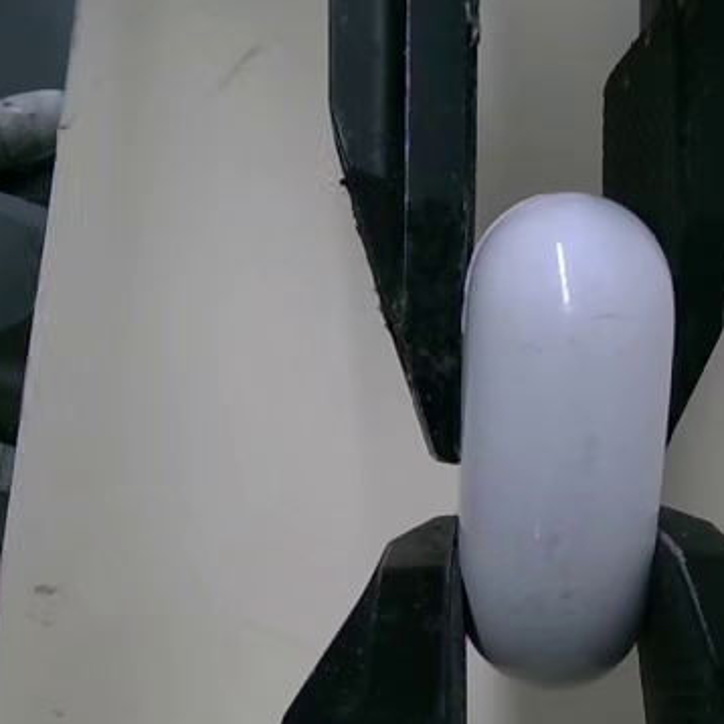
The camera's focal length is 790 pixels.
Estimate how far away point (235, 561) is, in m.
0.155
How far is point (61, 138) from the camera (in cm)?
18.0
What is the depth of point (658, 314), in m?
0.076
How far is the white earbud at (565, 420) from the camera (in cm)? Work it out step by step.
Real span: about 4.9 cm
Endpoints: (560, 682), (571, 195)
Span in pixels = sqrt((571 - 560)^2 + (682 - 195)^2) = 487 px
Depth = focal length * real span / span in pixels = 790 * 4.9 / 487 = 7.9 cm
